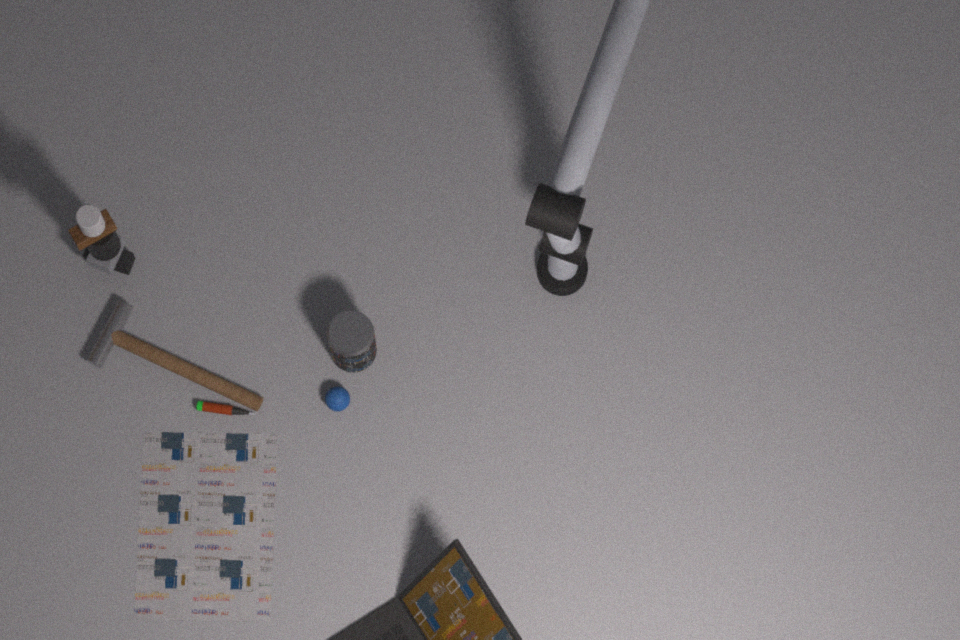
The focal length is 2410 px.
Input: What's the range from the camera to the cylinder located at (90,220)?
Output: 3.66 metres
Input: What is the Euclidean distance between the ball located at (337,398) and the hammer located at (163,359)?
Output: 0.28 metres
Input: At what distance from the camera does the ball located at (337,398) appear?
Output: 3.78 metres
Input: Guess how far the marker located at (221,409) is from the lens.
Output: 3.80 metres
